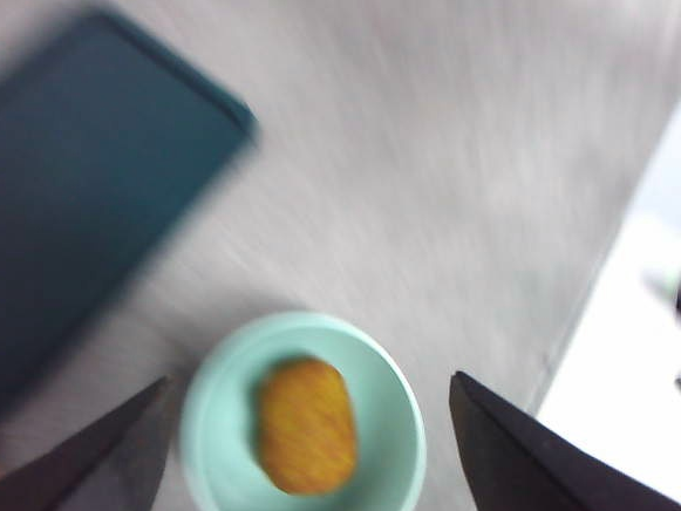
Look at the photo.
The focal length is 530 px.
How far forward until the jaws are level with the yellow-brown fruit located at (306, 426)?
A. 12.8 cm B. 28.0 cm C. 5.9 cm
A
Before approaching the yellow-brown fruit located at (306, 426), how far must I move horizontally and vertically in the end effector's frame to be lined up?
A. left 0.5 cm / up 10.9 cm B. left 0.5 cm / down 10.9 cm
B
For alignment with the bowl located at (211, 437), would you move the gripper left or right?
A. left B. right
A
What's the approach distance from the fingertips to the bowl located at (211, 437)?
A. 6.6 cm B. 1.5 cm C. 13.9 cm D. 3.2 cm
C
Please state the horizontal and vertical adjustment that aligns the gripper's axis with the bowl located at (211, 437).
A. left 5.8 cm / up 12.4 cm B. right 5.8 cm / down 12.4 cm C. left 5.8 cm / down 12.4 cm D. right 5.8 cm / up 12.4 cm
C
